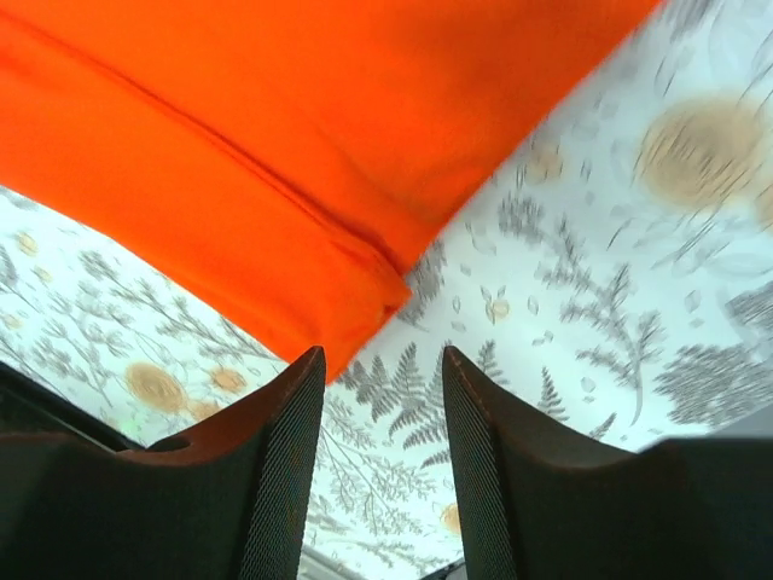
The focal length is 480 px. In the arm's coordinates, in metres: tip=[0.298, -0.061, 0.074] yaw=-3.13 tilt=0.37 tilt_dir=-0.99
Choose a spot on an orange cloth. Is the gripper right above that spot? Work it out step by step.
Orange cloth: at (280, 151)
Going straight down, the gripper lands at: (416, 258)
Error right in the picture ~ -0.058 m
Error up in the picture ~ 0.043 m
Picture right, in the arm's axes = (cos(yaw), sin(yaw)) = (cos(-3.13), sin(-3.13)) = (-1.000, -0.012)
Picture up, in the arm's axes = (-sin(yaw), cos(yaw)) = (0.012, -1.000)
Move = error right * picture right + error up * picture up = -0.058 * (-1.000, -0.012) + 0.043 * (0.012, -1.000) = (0.059, -0.042) m
Target = tip + move = (0.298, -0.061) + (0.059, -0.042) = (0.357, -0.103) m
Length of the move = sqrt(0.059**2 + (-0.042)**2) = 0.072 m
Lined up (within 0.02 m)? 0.072 >= 0.02, so no
